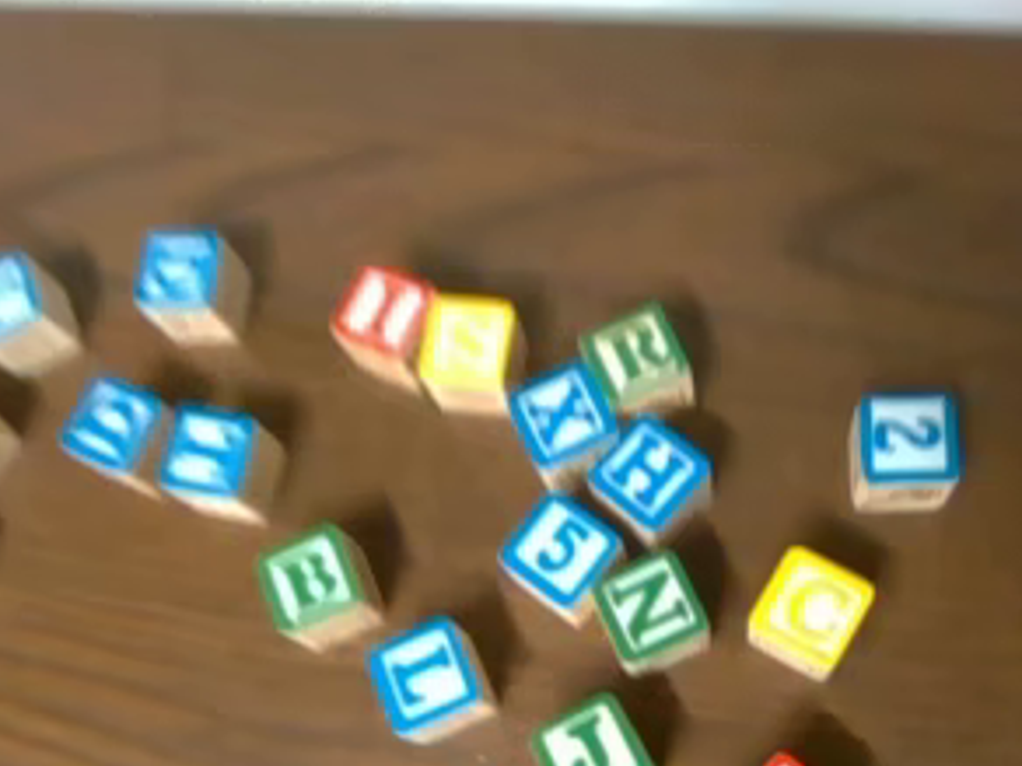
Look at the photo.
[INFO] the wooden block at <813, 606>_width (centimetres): 3.1
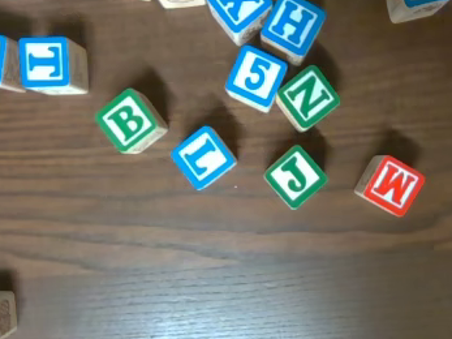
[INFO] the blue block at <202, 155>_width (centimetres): 3.1
